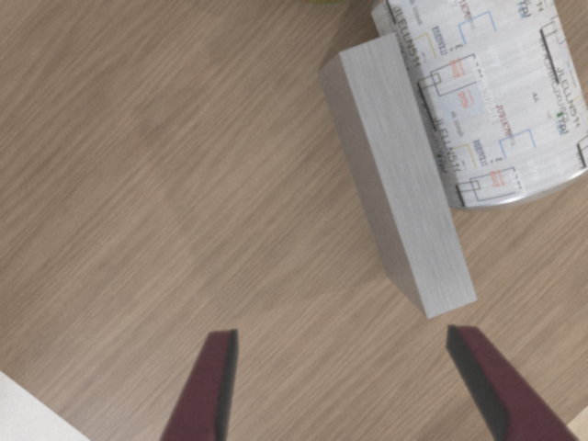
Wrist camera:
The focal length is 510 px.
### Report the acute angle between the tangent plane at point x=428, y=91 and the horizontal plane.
Approximately 62°.

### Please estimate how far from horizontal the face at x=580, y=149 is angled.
Approximately 22°.

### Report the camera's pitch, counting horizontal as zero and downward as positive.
Approximately 79°.

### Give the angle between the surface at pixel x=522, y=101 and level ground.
Approximately 9°.

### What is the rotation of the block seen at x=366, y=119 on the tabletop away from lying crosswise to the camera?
Approximately 70°.

